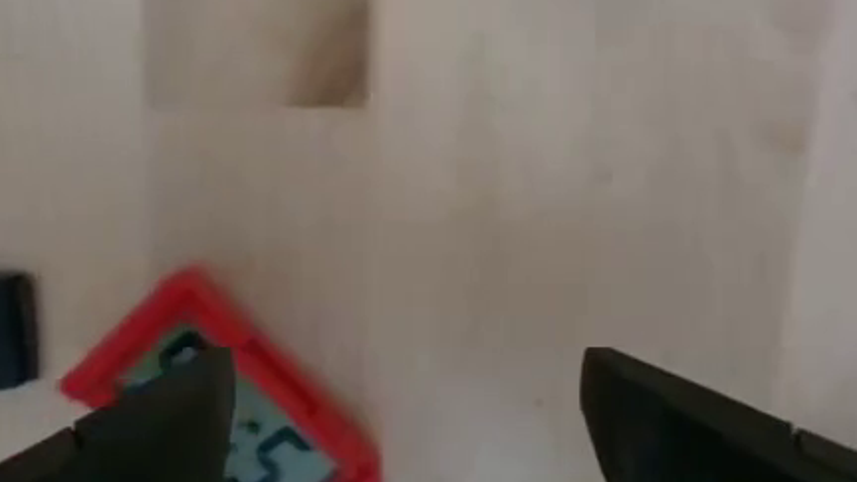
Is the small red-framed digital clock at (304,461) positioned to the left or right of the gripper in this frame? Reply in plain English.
In this image, the small red-framed digital clock at (304,461) sits on the gripper's left.
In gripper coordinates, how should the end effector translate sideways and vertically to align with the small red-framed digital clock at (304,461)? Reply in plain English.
The alignment correction needed for the small red-framed digital clock at (304,461) in the gripper frame is 20 millimetres left and 37 millimetres down.
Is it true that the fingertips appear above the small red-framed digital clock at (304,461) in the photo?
Yes.
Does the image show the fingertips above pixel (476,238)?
No.
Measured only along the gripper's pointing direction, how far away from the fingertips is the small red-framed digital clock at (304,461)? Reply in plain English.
The approach depth from the fingertips to the small red-framed digital clock at (304,461) is about 24 millimetres.
